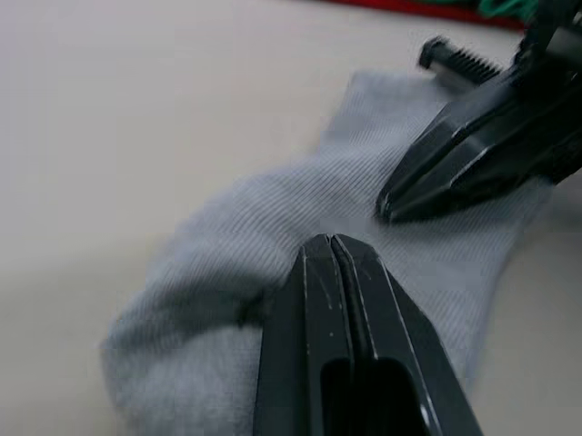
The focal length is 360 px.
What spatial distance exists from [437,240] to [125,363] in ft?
0.302

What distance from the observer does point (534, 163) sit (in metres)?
0.111

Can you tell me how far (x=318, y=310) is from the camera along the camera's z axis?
2.48 inches

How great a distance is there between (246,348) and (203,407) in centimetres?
1.4

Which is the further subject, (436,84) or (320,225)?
(436,84)

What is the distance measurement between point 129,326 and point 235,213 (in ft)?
0.116

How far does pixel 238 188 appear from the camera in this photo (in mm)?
99

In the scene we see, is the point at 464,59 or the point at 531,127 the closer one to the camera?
the point at 531,127

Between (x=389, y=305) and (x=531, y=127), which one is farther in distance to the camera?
(x=531, y=127)

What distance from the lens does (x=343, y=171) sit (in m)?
0.113

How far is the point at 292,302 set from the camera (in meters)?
0.066

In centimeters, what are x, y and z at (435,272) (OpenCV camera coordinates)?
(4.3, 1.7, 10.6)

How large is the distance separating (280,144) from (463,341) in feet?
0.293

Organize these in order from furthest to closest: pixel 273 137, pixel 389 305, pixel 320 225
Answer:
pixel 273 137, pixel 320 225, pixel 389 305

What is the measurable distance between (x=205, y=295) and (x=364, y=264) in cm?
3.4

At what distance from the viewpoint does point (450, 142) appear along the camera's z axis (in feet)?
0.369

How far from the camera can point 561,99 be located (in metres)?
0.115

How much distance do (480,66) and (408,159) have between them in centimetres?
10.5

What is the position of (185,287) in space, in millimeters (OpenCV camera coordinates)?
(-21, 14, 72)

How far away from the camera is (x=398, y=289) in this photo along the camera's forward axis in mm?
69

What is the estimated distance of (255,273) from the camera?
0.262ft

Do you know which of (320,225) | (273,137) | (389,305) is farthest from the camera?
(273,137)

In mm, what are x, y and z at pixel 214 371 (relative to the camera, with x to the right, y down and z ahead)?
(-14, 29, 67)
